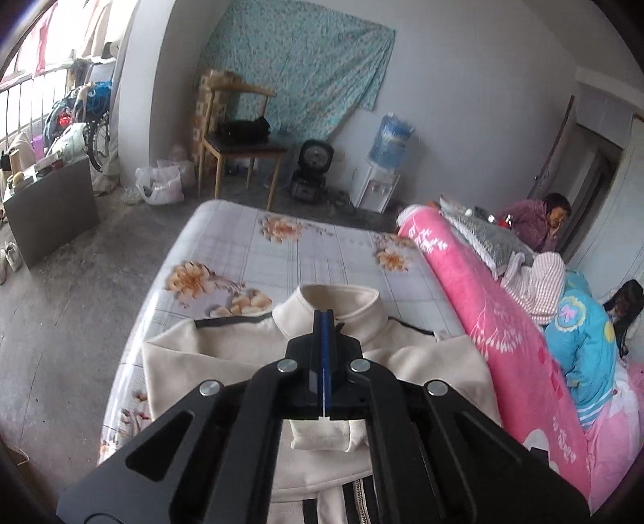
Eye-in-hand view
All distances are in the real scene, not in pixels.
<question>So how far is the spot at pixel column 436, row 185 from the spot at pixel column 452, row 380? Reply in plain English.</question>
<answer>I get 2.046 m.</answer>
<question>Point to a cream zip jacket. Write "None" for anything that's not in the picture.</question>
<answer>column 226, row 363</answer>
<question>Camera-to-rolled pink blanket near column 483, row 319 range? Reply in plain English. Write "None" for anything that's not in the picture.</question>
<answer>Roughly 0.468 m.</answer>
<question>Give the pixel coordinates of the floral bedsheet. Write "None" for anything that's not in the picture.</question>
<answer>column 306, row 258</answer>
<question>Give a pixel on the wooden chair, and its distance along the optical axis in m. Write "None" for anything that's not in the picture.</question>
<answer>column 242, row 141, 1.167 m</answer>
